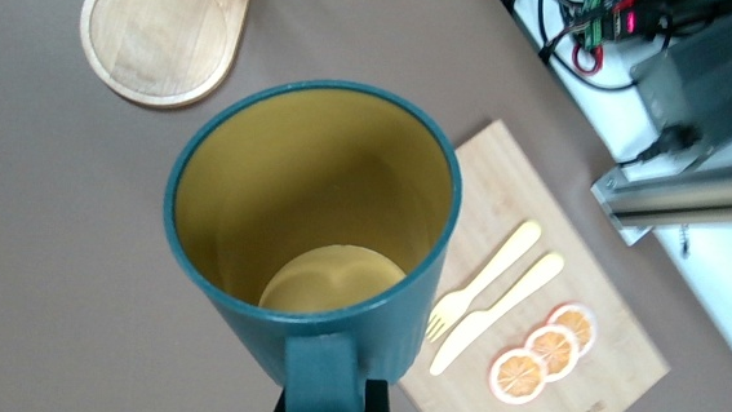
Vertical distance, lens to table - 491 mm
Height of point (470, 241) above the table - 16 mm
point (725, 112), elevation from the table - 52 mm
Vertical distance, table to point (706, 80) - 52 mm
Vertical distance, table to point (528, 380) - 19 mm
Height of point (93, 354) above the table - 0 mm
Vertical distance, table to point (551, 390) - 15 mm
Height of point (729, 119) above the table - 52 mm
